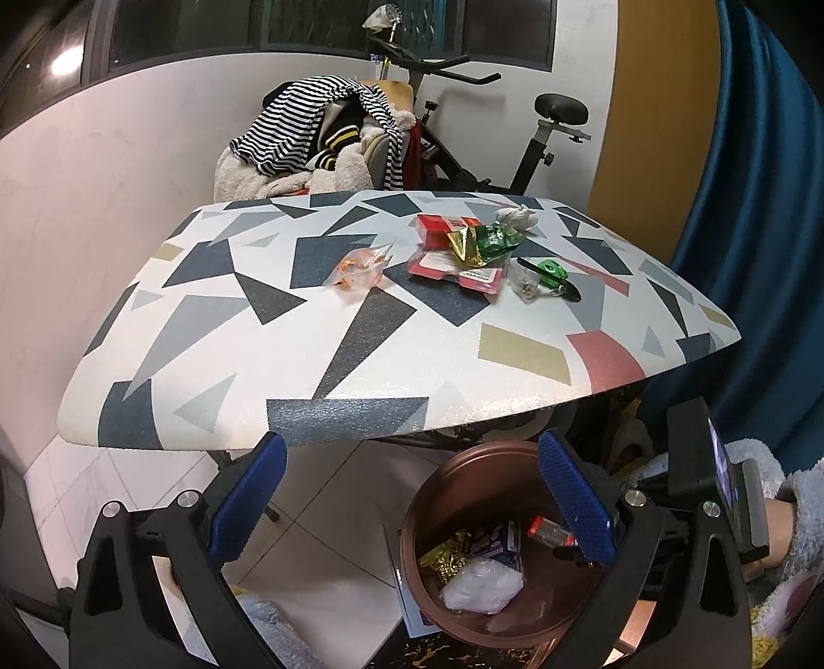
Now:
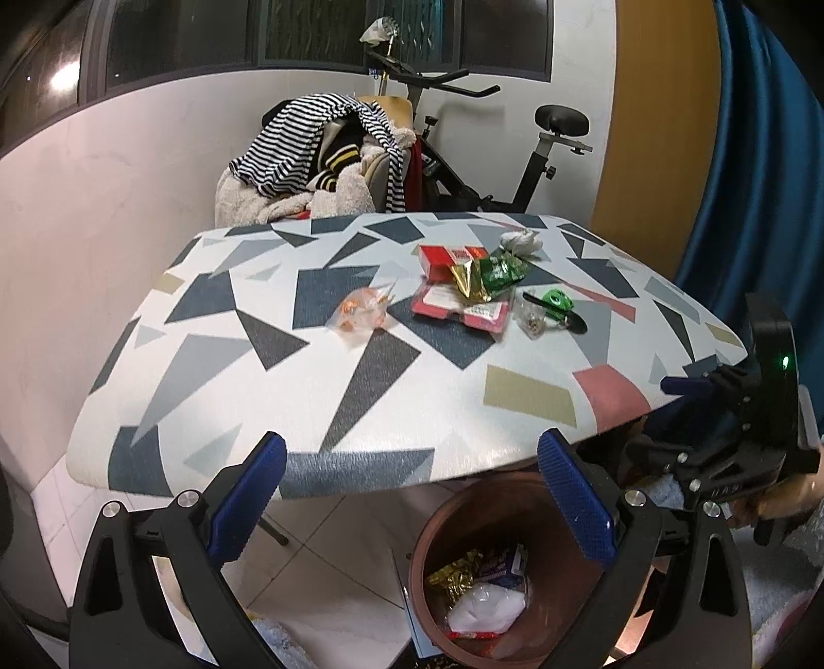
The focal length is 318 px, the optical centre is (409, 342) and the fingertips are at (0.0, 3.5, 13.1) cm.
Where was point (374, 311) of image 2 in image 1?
[371, 271]
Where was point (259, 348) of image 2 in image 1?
[256, 306]
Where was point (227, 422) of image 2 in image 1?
[222, 373]
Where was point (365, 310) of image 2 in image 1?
[362, 270]
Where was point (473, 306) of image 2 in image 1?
[468, 270]
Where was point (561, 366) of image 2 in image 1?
[555, 329]
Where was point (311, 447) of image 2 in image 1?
[305, 394]
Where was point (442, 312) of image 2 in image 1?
[438, 274]
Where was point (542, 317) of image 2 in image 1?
[536, 284]
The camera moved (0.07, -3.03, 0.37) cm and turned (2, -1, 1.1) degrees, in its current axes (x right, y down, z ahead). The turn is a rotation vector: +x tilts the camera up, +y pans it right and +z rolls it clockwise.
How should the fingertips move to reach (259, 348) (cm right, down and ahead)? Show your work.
In image 1: (256, 306)
Lens distortion: too large to triangulate
Estimated depth ~ 30.1 cm
Right of the camera ~ -15.4 cm
Down from the camera ~ 0.7 cm
From the fingertips = (right, down, depth) - fingertips = (-15.4, 0.7, 30.1) - (0.0, 3.5, 13.1) = (-15.4, -2.8, 17.0) cm
Would the fingertips close on that exact spot? no
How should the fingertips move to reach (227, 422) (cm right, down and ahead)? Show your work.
In image 1: (222, 373)
Lens distortion: too large to triangulate
Estimated depth ~ 22.9 cm
Right of the camera ~ -15.3 cm
Down from the camera ~ 6.8 cm
From the fingertips = (right, down, depth) - fingertips = (-15.3, 6.8, 22.9) - (0.0, 3.5, 13.1) = (-15.3, 3.3, 9.8) cm
Would the fingertips close on that exact spot? no
